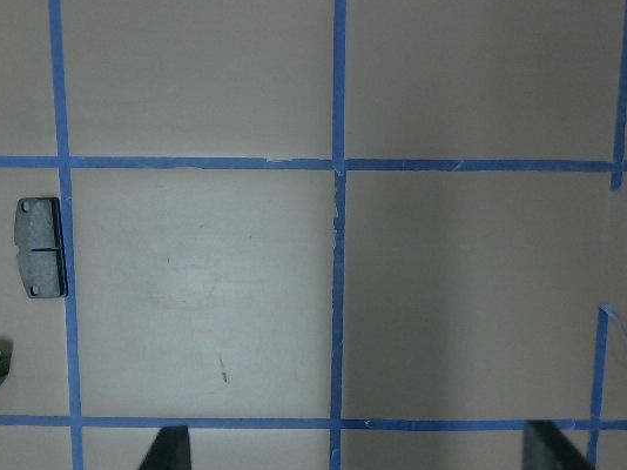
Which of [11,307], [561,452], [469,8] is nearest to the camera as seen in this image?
[561,452]

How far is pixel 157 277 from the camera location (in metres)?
0.488

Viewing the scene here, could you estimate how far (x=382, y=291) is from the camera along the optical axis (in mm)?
491

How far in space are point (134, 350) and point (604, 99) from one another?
0.471m

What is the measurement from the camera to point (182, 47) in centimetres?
46.3

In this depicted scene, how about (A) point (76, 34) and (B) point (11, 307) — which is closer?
(A) point (76, 34)

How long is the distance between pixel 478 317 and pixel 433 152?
155 mm

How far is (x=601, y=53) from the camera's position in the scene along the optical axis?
46.5 cm

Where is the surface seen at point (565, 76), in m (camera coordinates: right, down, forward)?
(0.215, -0.135, 0.467)

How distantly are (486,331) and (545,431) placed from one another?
37.6 cm

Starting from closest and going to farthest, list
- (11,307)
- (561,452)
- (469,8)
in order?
(561,452) < (469,8) < (11,307)

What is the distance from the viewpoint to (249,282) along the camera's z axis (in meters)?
0.489

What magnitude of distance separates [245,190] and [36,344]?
0.239 meters

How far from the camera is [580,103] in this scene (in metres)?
0.470

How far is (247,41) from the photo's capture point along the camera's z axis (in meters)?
0.463

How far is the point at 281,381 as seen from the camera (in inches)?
19.73

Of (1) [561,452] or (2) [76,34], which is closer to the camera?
(1) [561,452]

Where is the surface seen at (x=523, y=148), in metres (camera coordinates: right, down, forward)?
(0.182, -0.075, 0.475)

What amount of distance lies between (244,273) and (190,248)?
53 mm

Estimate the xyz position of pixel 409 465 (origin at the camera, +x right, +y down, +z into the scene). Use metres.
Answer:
(0.090, 0.218, 0.512)

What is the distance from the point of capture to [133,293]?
49.0 cm

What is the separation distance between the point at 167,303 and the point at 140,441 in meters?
0.136
